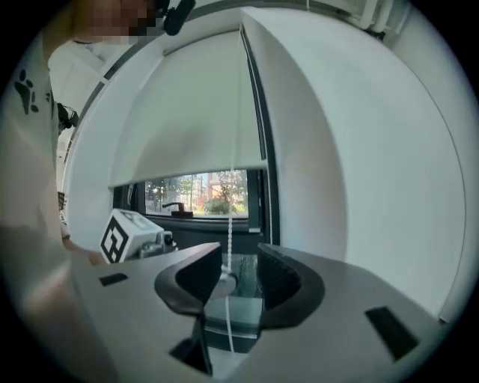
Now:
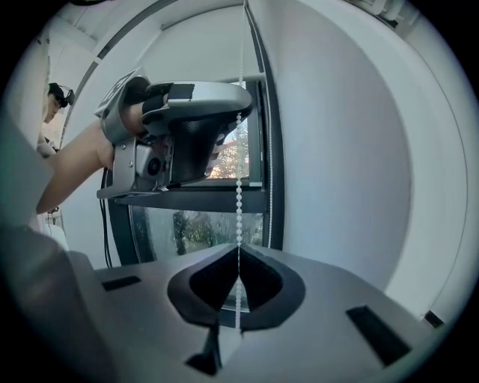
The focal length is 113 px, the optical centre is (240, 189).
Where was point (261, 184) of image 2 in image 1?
[259, 229]
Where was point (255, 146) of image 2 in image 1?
[254, 193]
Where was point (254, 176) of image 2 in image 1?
[253, 221]
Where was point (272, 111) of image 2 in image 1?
[269, 161]
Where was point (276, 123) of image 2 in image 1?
[273, 175]
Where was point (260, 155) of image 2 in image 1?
[259, 201]
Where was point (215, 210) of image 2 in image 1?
hidden
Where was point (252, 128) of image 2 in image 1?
[251, 176]
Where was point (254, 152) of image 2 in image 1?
[252, 198]
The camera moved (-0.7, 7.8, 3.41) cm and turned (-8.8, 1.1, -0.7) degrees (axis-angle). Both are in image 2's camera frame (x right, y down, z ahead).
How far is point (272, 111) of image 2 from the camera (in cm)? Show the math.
Same point in image 1: (269, 161)
Lens distortion: too large to triangulate
Depth ≈ 24.2 cm
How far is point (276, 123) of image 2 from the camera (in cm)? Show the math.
Same point in image 1: (273, 175)
Lens distortion: too large to triangulate
Depth ≈ 24.1 cm
